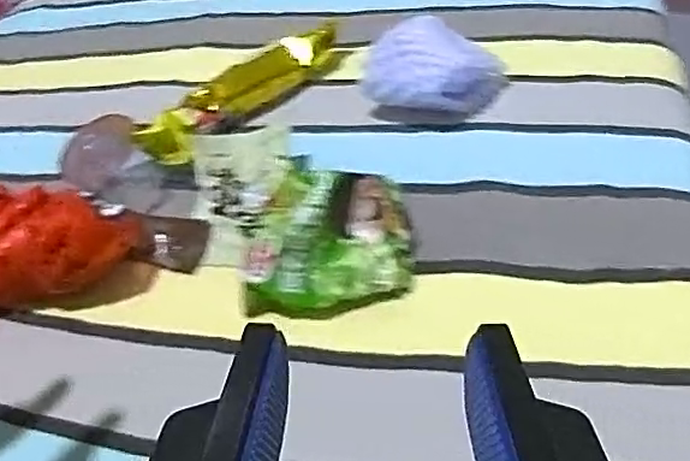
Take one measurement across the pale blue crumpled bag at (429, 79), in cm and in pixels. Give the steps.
True size ≈ 6.6 cm
Edge pixels: (373, 42), (479, 113)
Size in pixels = sqrt((479 - 373)^2 + (113 - 42)^2) = 128 px
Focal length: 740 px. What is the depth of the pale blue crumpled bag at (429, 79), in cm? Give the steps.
Depth = focal length * true size / size in pixels = 740 * 6.6 / 128 = 38.2 cm
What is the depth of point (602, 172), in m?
0.333
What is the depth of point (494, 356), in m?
0.108
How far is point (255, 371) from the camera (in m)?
0.104
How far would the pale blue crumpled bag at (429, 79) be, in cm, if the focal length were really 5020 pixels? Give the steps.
Depth = focal length * true size / size in pixels = 5020 * 6.6 / 128 = 258.8 cm
